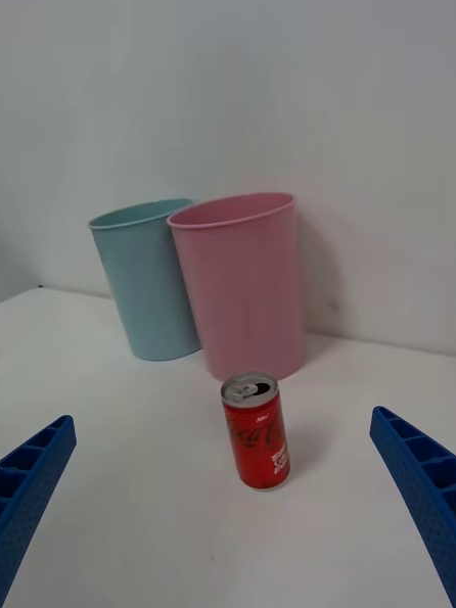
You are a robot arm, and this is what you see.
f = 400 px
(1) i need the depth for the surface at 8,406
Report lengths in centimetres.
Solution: Looks like 58.8 centimetres.
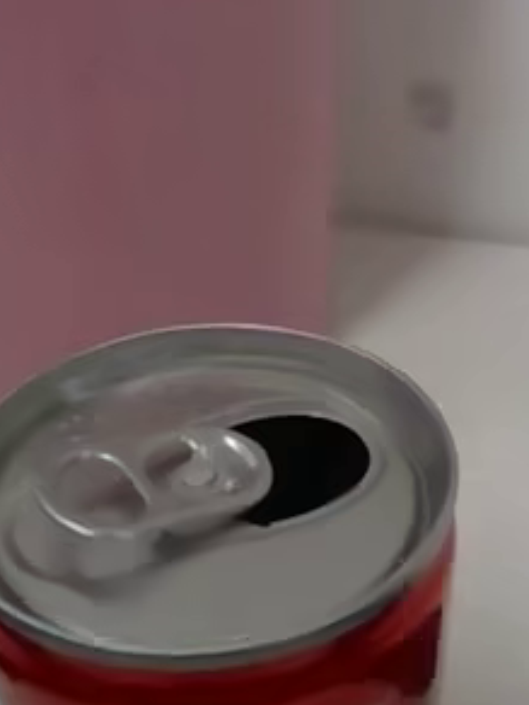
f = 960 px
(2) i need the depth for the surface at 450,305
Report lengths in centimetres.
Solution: Looks like 32.7 centimetres.
